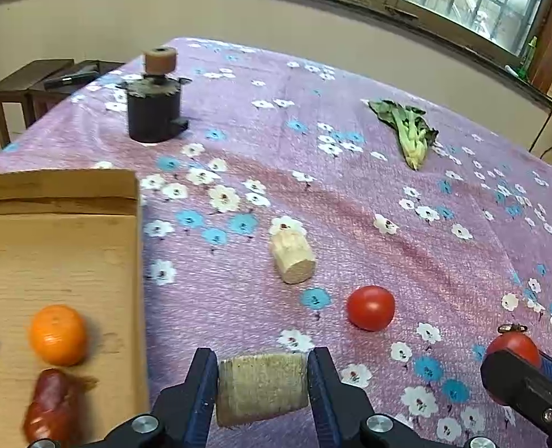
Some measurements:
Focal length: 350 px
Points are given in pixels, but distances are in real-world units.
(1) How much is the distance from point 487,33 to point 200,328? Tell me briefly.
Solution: About 163.4 centimetres apart.
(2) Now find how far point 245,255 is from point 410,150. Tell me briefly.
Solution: Roughly 27.2 centimetres.
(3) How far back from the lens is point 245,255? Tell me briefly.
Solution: 24.9 centimetres or so.
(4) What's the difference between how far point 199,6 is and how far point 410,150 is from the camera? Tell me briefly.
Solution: 70.5 centimetres.
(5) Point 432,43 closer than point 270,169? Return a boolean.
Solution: False
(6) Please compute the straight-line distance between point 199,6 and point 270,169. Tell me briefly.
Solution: approx 115.0 centimetres
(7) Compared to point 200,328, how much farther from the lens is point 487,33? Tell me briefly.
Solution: 95.1 centimetres.
